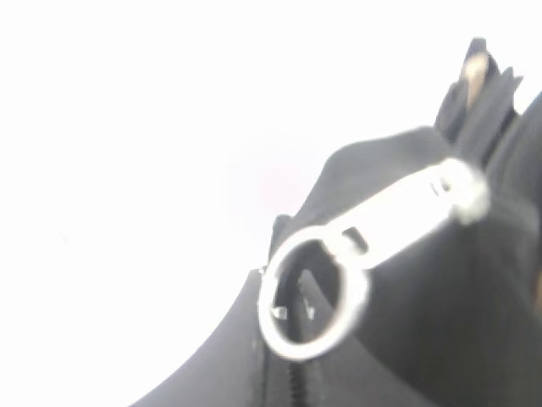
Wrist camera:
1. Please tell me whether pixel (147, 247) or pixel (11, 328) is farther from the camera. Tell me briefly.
Pixel (147, 247), it's more distant.
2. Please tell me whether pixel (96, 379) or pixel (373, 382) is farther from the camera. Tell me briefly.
Pixel (96, 379), it's more distant.
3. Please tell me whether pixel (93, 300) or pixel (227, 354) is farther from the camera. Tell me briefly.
Pixel (93, 300), it's more distant.
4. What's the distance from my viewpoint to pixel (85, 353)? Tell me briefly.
The depth is 198 millimetres.
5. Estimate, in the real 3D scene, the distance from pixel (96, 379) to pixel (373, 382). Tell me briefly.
Looks like 165 millimetres.
